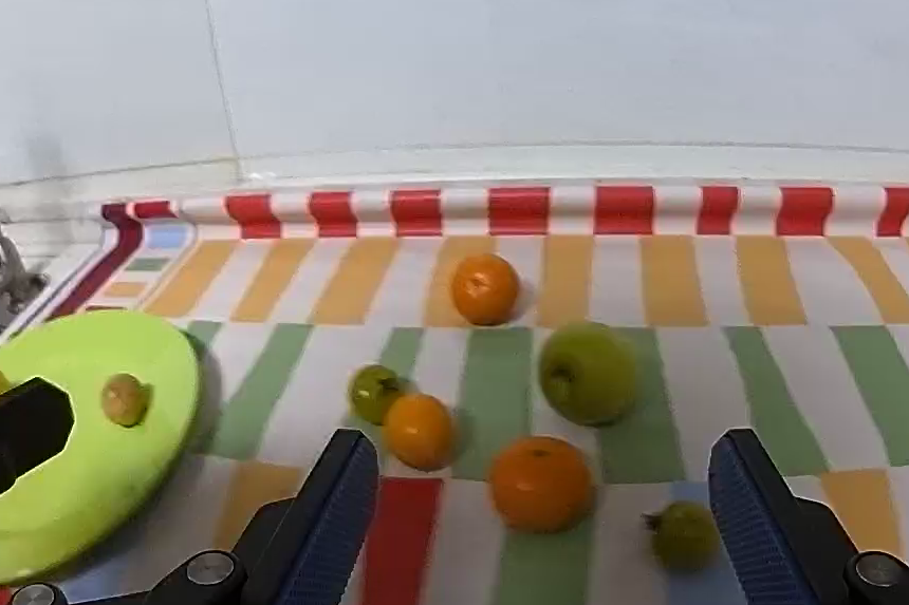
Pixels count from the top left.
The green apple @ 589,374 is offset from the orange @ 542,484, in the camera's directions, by 21 mm to the right, 37 mm up and 44 mm forward.
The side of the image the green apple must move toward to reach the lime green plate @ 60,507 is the left.
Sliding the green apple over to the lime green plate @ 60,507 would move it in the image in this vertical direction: down.
